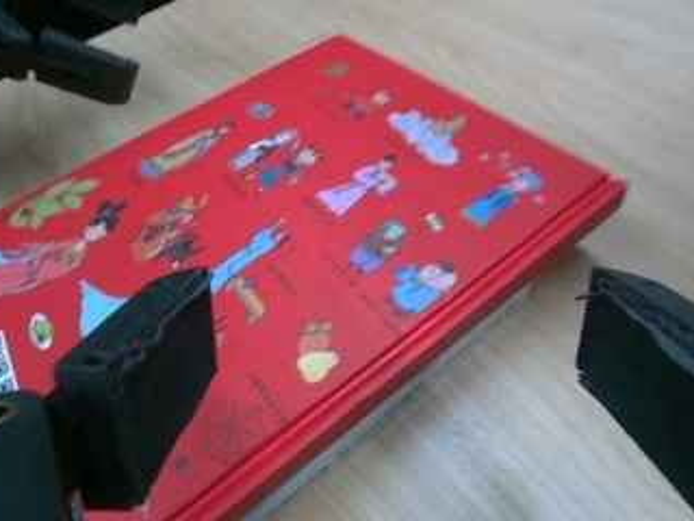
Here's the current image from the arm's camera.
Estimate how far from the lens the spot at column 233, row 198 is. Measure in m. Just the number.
0.189

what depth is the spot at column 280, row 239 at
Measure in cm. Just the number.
17.2

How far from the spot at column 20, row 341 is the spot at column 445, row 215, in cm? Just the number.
15.4

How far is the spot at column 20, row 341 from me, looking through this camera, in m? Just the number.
0.162

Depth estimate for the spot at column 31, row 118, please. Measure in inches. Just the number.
12.4

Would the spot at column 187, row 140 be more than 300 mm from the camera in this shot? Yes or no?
no

